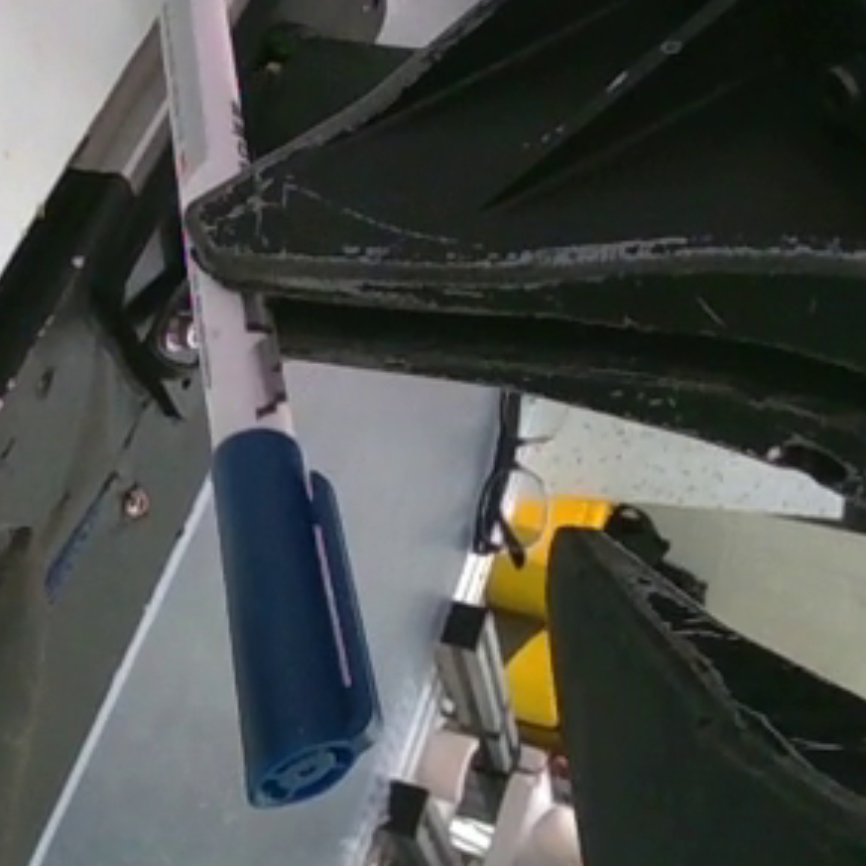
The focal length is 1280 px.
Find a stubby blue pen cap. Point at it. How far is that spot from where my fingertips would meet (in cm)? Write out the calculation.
Where the fingertips would meet: pixel (294, 542), depth: about 14.9 cm
Stubby blue pen cap: pixel (284, 557), depth: about 13.9 cm
Forward = object depth - fingertip depth = 13.9 - 14.9 = -1.0 cm
Right of the fingertips: about -0.1 cm
Down from the fingertips: about 0.0 cm
Straight-line distance = sqrt(forward^2 + right^2 + down^2) = sqrt((-1.0)^2 + (-0.1)^2 + 0.0^2) = 1.0 cm
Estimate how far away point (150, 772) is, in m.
0.450
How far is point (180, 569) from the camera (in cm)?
44.5
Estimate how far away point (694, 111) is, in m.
0.155
